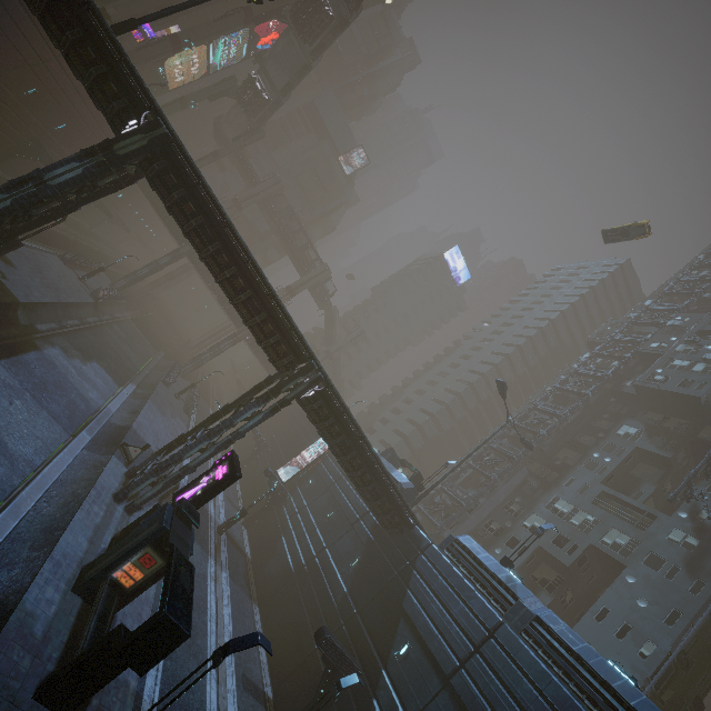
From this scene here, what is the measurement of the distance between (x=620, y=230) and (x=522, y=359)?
33180mm

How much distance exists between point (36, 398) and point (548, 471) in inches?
1814

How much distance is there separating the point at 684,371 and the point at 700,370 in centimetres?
121

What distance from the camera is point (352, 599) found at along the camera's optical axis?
22.3 m

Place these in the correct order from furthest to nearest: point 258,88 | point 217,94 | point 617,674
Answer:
point 217,94, point 258,88, point 617,674

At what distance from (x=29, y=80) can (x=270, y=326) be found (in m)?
29.2

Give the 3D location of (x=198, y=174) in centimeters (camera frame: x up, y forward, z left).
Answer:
(846, 1666, 737)

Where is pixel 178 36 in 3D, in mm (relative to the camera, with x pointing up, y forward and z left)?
(33944, 37781, 18832)

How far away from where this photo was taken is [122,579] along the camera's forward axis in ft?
41.9

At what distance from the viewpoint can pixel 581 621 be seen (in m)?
27.0

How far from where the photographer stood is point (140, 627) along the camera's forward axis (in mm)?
9367

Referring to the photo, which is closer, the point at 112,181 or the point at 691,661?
the point at 112,181

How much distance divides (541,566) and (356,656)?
22787 mm

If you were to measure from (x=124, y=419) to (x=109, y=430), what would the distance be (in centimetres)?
279

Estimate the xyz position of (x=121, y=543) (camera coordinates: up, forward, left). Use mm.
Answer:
(-7018, 13250, 8716)

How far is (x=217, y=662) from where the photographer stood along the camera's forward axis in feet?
27.1

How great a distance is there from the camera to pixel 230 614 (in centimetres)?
2080

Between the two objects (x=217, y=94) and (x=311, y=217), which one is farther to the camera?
(x=311, y=217)

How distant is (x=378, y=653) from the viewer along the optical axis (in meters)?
18.8

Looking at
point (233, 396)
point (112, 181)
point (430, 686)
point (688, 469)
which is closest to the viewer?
point (430, 686)

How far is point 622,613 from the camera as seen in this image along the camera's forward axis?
86.1 feet

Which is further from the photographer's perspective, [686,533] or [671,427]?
[671,427]

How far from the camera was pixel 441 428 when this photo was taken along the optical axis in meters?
61.1
